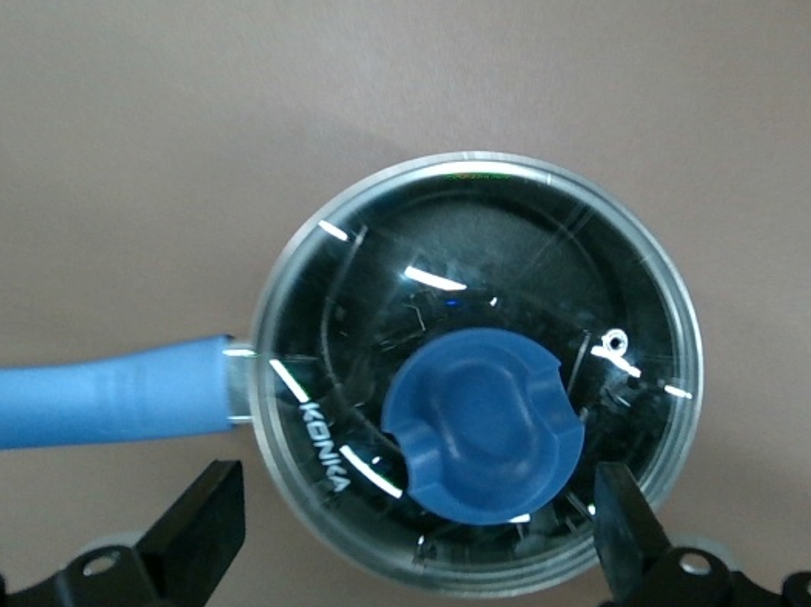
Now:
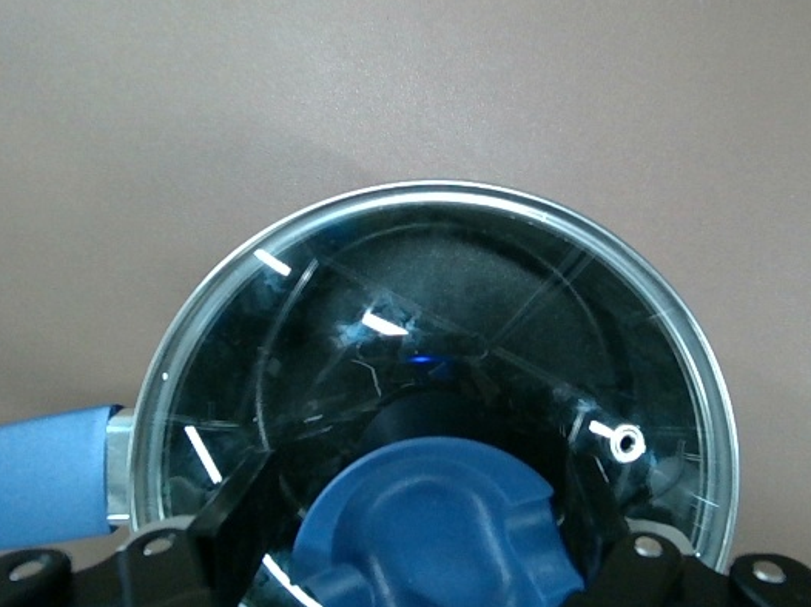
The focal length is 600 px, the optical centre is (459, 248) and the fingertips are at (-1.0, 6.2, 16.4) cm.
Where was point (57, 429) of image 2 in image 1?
[191, 352]
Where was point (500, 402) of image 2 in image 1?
[519, 326]
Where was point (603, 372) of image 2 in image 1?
[603, 307]
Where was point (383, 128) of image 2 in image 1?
[415, 114]
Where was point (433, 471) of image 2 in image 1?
[475, 355]
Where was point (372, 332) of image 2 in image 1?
[414, 281]
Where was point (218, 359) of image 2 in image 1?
[297, 309]
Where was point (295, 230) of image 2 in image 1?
[353, 199]
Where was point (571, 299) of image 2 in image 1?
[575, 249]
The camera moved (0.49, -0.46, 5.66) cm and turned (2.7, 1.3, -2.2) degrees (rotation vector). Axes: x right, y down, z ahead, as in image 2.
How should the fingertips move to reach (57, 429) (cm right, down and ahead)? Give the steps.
Match in image 1: (191, 352)
Lens distortion: small
With the camera's turn undone = (191, 352) rotated by (-2.7, -1.3, 2.2) degrees = (168, 372)
Shift in x = 168 - 57 = 111 px
Pixels from centre = 168 - 459 = -291 px
Depth = (focal length × move right - pixels from centre × move ahead) / shift = (600 × 0.49 - (-291) × 5.66) / 111 = (294 - (-1647.06)) / 111 = 1941.06 / 111 = 17.5 cm
Right of the camera ≈ -11.9 cm
Down from the camera ≈ 5.3 cm
Offset = (right, down, depth) - fingertips = (-11.9, 5.3, 17.5) - (-1.0, 6.2, 16.4) = (-10.9, -0.9, 1.1) cm
Would the fingertips close on that exact spot? no
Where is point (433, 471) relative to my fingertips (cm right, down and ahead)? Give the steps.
Match in image 1: (475, 355)
Lens distortion: small
With the camera's turn undone = (475, 355) rotated by (-2.7, -1.3, 2.2) degrees = (457, 385)
Shift in y = 385 - 471 = -86 px
Pixels from centre = 385 - 248 = 137 px
Depth = (focal length × move down - pixels from centre × move ahead) / shift = (600 × (-0.46) - 137 × 5.66) / (-86) = (-276 - 775.42) / (-86) = -1051.42 / (-86) = 12.2 cm
Right of the camera = (x - centre x) × depth / focal length = (433 - 459) × 12.2 / 600 = -0.5 cm
Down from the camera = (y - centre y) × depth / focal length = (471 - 248) × 12.2 / 600 = 4.5 cm
Offset = (right, down, depth) - fingertips = (-0.5, 4.5, 12.2) - (-1.0, 6.2, 16.4) = (0.5, -1.7, -4.2) cm
Would the fingertips close on that exact spot? no
